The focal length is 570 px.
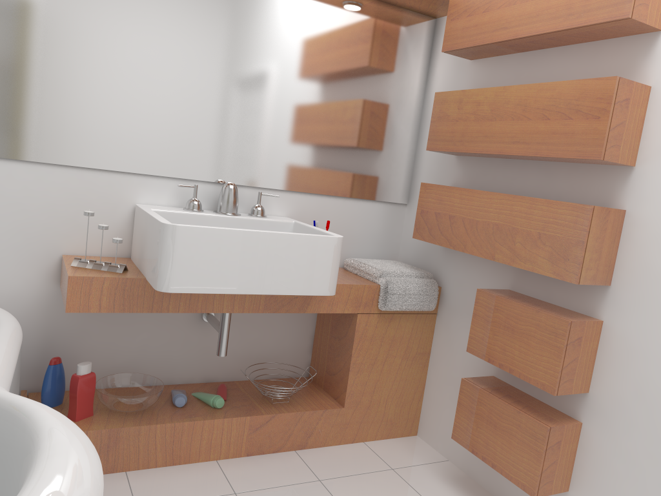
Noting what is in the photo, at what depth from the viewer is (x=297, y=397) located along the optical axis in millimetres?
2481

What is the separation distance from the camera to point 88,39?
80.8 inches

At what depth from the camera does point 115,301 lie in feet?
6.30

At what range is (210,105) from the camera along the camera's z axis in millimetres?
2292

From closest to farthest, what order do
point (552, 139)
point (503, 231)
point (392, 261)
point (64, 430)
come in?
1. point (64, 430)
2. point (552, 139)
3. point (503, 231)
4. point (392, 261)

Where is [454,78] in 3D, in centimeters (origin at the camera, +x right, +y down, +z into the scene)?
(56, -76, 256)

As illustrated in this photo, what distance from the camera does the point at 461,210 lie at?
2232mm

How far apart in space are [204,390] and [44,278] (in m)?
0.78

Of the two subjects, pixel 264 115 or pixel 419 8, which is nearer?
pixel 264 115

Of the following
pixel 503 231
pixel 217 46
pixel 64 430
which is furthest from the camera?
pixel 217 46

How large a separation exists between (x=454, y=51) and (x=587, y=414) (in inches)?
58.3

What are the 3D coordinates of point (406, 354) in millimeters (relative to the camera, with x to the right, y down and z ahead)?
(337, 474, 2541)

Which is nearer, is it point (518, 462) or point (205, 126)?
point (518, 462)

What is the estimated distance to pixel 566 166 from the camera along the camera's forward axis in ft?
6.59

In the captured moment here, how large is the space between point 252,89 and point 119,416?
1.37 metres

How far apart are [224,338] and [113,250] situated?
55 cm

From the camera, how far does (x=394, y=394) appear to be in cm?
255

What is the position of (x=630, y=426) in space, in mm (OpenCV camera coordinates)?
(916, 546, 1750)

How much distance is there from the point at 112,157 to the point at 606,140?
5.59 feet

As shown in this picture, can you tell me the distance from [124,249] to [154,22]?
869 mm

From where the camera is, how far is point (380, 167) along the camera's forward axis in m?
2.71

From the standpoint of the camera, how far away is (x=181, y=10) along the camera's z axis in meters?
2.18
